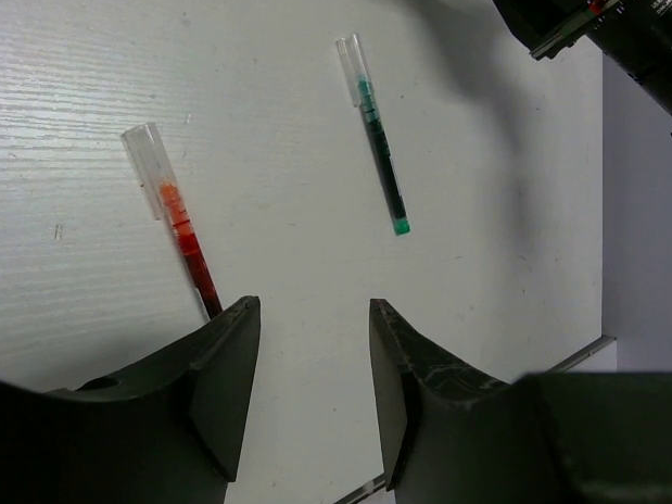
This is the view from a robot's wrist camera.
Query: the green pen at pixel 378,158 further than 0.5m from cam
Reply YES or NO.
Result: NO
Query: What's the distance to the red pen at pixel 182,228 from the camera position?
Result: 0.211m
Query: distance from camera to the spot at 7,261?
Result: 0.172m
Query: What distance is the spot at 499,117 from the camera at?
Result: 0.414m
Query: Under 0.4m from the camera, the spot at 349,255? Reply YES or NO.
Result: YES
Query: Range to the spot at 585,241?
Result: 0.563m
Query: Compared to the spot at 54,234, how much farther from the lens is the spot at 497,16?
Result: 0.223m
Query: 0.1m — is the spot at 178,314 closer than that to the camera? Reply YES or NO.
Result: NO
